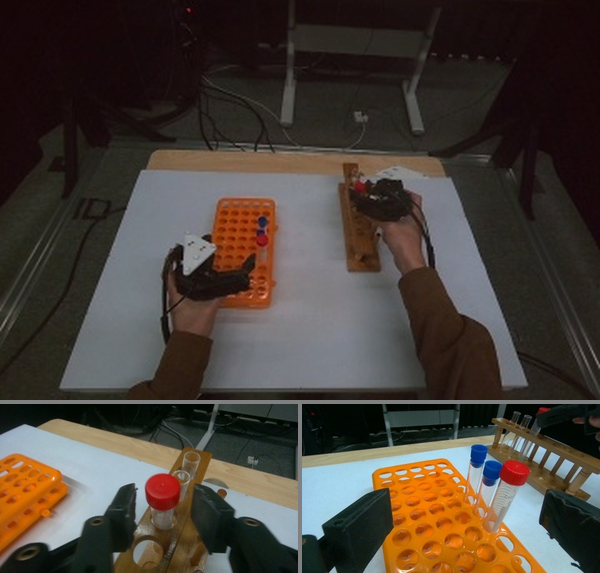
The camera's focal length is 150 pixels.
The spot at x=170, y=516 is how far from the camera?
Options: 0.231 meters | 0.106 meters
0.106 meters
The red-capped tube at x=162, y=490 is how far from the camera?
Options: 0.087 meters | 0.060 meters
0.087 meters
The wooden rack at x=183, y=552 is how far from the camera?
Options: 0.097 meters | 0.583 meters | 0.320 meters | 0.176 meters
0.176 meters
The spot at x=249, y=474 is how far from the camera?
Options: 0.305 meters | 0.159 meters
0.305 meters
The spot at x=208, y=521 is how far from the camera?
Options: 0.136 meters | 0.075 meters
0.075 meters
